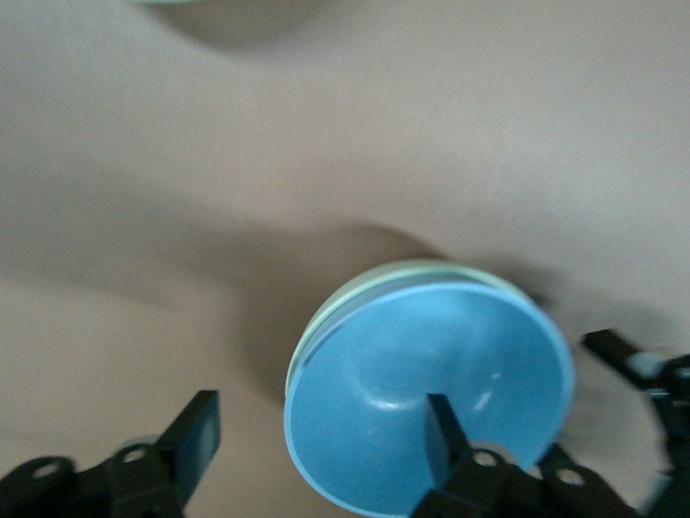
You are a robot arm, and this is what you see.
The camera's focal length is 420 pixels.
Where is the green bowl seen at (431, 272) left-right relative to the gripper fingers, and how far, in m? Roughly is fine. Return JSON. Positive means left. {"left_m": -0.05}
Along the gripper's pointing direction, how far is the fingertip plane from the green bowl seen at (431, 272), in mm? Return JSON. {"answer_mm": 29}
